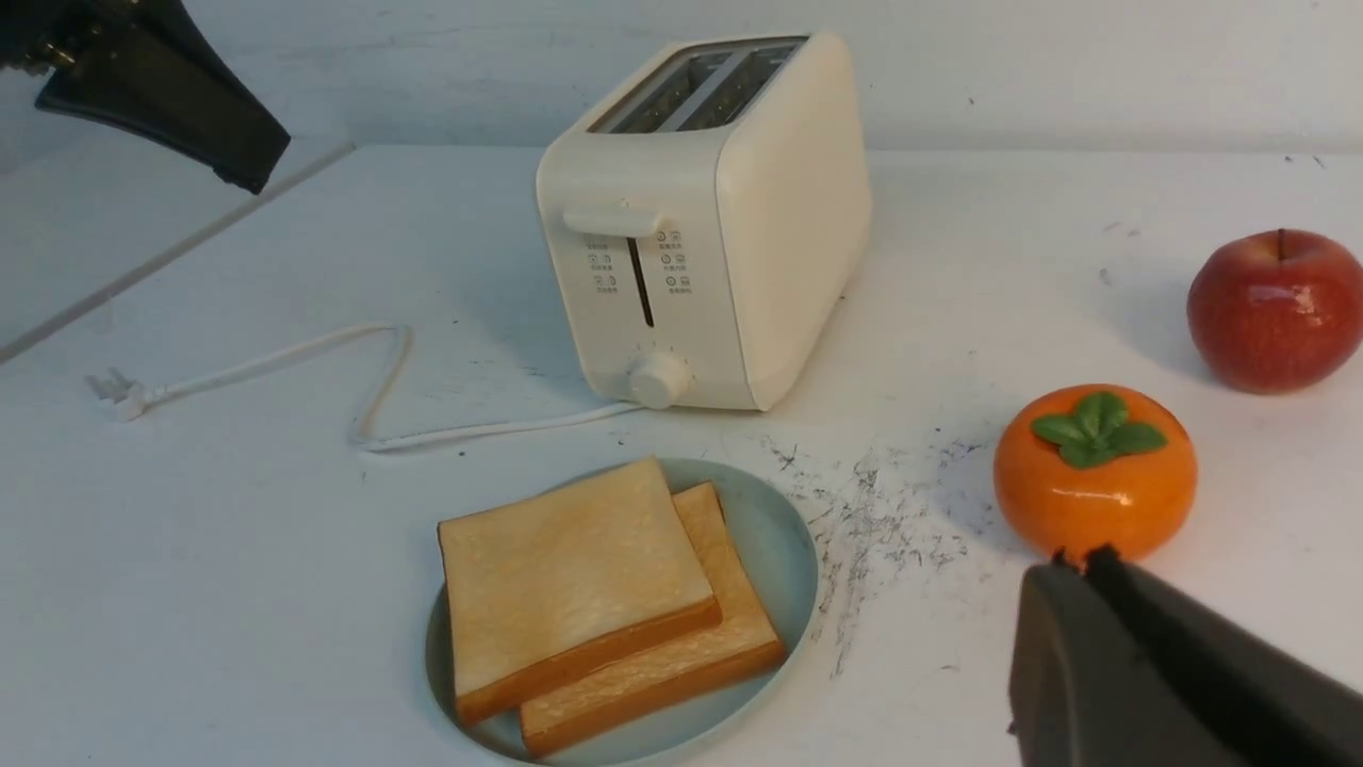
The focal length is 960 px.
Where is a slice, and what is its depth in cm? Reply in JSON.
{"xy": [575, 573], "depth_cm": 44.8}
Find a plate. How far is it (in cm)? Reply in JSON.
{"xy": [769, 531], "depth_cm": 48.7}
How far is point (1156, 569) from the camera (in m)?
0.425
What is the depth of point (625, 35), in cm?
97.7
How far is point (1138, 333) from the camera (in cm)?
56.7
